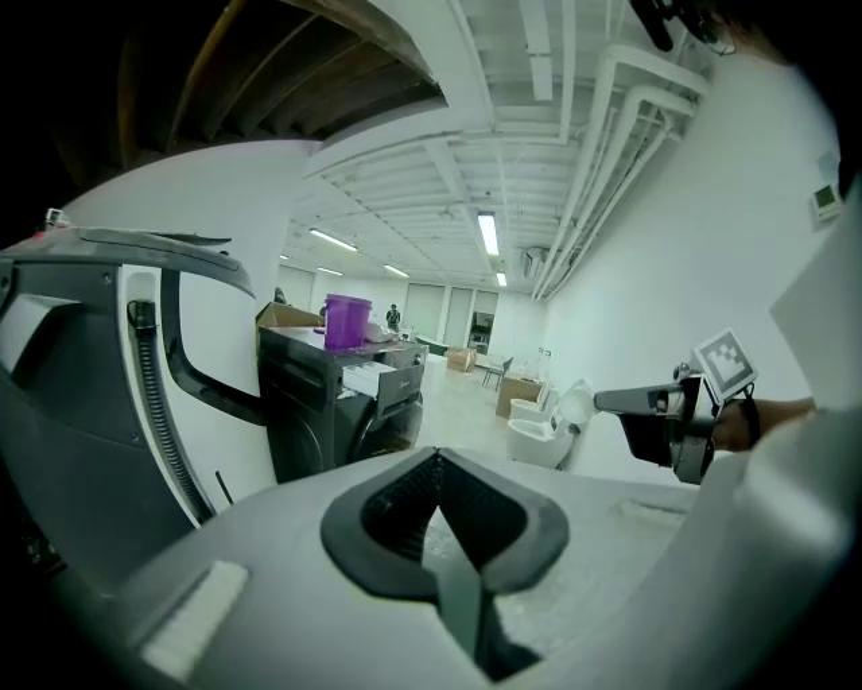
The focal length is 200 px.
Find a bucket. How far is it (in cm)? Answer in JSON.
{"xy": [348, 314], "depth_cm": 61.8}
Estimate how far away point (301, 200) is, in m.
2.40
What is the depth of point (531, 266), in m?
3.34
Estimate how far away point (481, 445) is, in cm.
211.9
